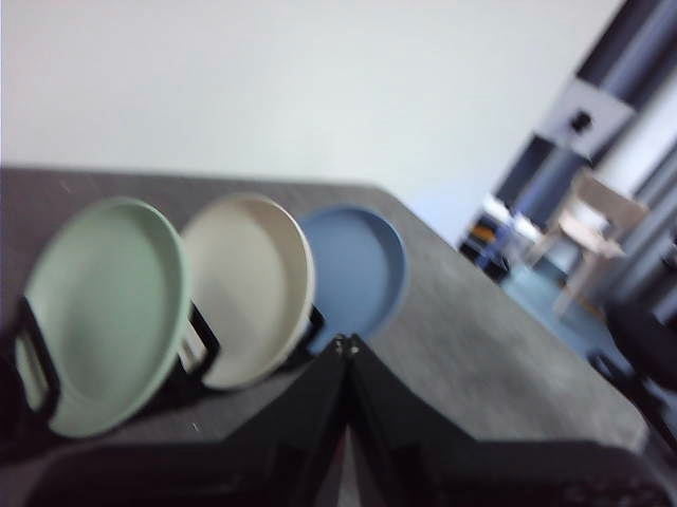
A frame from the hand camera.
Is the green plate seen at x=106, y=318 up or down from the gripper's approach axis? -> down
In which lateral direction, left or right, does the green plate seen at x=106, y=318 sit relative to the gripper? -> left
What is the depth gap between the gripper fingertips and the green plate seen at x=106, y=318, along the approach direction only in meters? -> ~0.260 meters
